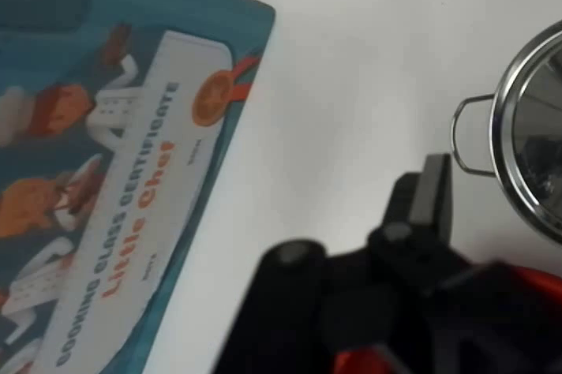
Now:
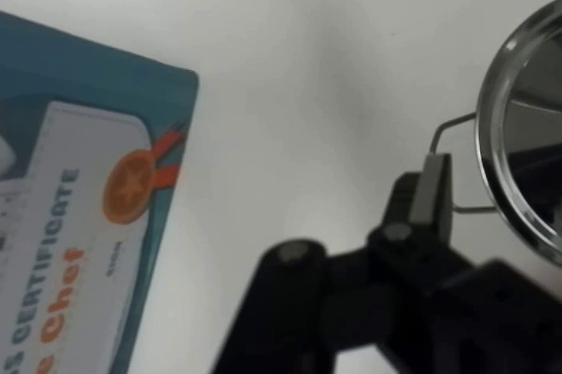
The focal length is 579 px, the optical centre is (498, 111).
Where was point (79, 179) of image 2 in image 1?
[178, 90]
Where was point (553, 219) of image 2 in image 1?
[541, 194]
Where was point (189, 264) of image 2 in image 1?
[249, 165]
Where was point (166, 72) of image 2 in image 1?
[251, 8]
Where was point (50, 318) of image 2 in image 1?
[145, 190]
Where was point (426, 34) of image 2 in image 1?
[468, 11]
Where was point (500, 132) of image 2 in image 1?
[510, 116]
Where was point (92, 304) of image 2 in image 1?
[175, 184]
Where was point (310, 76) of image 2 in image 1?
[366, 29]
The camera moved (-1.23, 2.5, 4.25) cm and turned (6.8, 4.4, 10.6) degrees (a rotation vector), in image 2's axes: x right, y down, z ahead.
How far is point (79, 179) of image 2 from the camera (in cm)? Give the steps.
Match in image 1: (178, 90)
Lens distortion: small
Corrected for the turn = (178, 90) rotated by (-6.8, -4.4, -10.6) degrees = (122, 226)
Shift in y = 226 − 179 = 47 px
Pixels from centre = 226 − 111 = 115 px
Depth = (focal length × move down − pixels from centre × move ahead) / shift = (579 × 2.5 − 115 × 4.25) / 47 = (1447.5 − 488.75) / 47 = 958.75 / 47 = 20.4 cm
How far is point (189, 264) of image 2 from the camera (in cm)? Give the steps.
Match in image 1: (249, 165)
Lens distortion: small
Corrected for the turn = (249, 165) rotated by (-6.8, -4.4, -10.6) degrees = (210, 291)
Shift in y = 291 − 264 = 27 px
Pixels from centre = 291 − 111 = 180 px
Depth = (focal length × move down − pixels from centre × move ahead) / shift = (579 × 2.5 − 180 × 4.25) / 27 = (1447.5 − 765) / 27 = 682.5 / 27 = 25.3 cm
